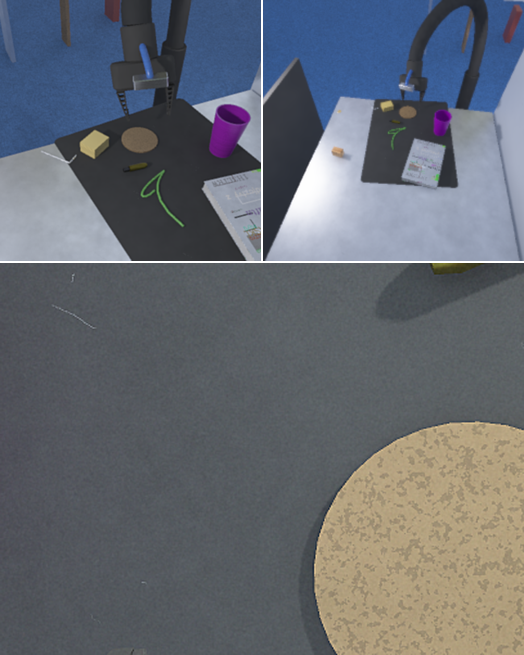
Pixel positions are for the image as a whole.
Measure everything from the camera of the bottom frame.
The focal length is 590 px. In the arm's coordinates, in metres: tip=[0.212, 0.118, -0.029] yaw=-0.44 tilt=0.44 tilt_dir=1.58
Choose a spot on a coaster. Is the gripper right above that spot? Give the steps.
Coaster: at (475, 577)
Where the gripper would land: (414, 581)
Gap right in the image ≈ 0.017 m
Gap up in the image ≈ 0.000 m
Image right, in the arm's axes = (cos(yaw), sin(yaw)) = (cos(-0.44), sin(-0.44)) = (0.905, -0.426)
Image up, in the arm's axes = (-sin(yaw), cos(yaw)) = (0.426, 0.905)
Move = gap right · image right + gap up · image up = 0.017 · (0.905, -0.426) + 0.000 · (0.426, 0.905) = (0.015, -0.007) m
Target = tip + move = (0.212, 0.118) + (0.015, -0.007) = (0.227, 0.111) m
Distance to move = √(0.015² + (-0.007)²) = 0.017 m
Lined up (within 0.02 m)? 0.017 < 0.02, so yes
